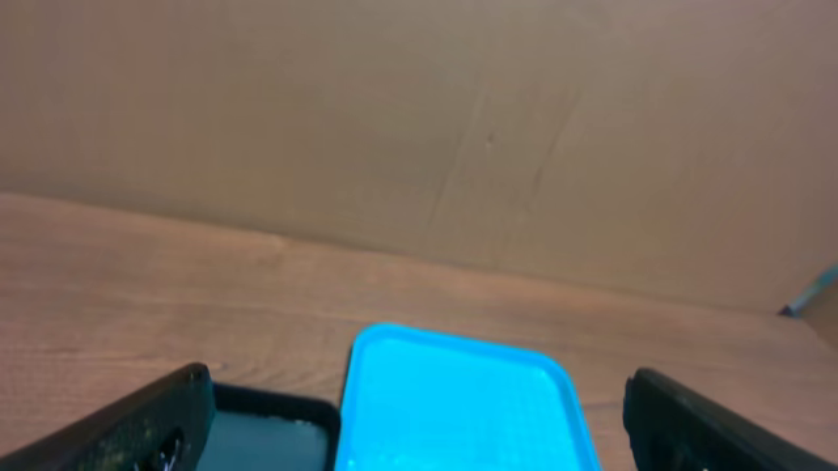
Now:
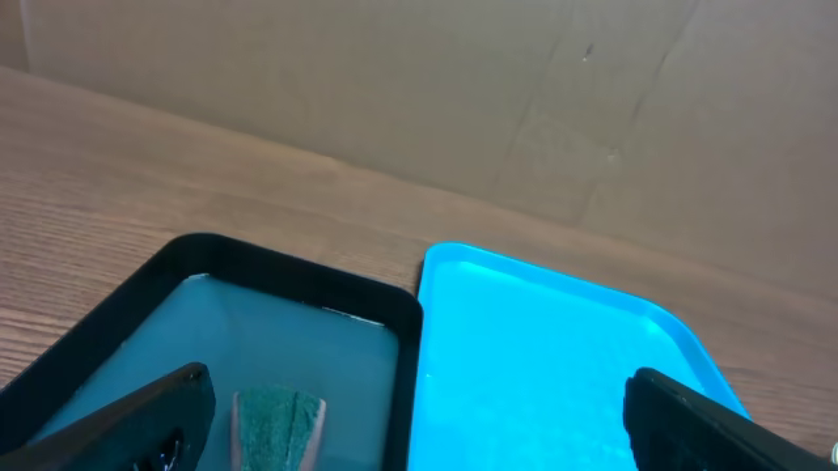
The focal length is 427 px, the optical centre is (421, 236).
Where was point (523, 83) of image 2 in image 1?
[437, 166]
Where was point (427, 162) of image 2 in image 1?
[362, 231]
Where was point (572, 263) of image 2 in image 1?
[486, 317]
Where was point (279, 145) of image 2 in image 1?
[230, 230]
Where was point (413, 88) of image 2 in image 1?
[342, 176]
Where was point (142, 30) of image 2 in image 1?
[92, 146]
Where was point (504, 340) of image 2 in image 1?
[414, 416]
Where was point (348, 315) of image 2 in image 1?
[289, 420]
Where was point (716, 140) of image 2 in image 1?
[608, 197]
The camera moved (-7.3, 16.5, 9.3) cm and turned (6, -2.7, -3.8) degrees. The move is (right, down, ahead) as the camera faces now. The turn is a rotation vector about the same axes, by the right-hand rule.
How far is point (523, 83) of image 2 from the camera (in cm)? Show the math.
Match in image 1: (437, 166)
Lens distortion: small
Without the rotation = (437, 166) rotated by (-6, 2.7, 3.8) degrees = (460, 213)
Disparity in y = 213 − 83 = 130 px
Pixels from centre = 213 − 236 = -23 px
Depth = (focal length × move down − pixels from centre × move ahead) ÷ disparity = (427 × 16.5 − (-23) × 9.3) ÷ 130 = (7045.5 − (-213.9)) ÷ 130 = 7259.4 ÷ 130 = 55.8 cm
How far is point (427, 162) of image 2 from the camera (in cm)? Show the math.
Match in image 1: (362, 231)
Lens distortion: small
Without the rotation = (362, 231) rotated by (-6, 2.7, 3.8) degrees = (381, 272)
Disparity in y = 272 − 162 = 110 px
Pixels from centre = 272 − 236 = 36 px
Depth = (focal length × move down − pixels from centre × move ahead) ÷ disparity = (427 × 16.5 − 36 × 9.3) ÷ 110 = (7045.5 − 334.8) ÷ 110 = 6710.7 ÷ 110 = 61.0 cm
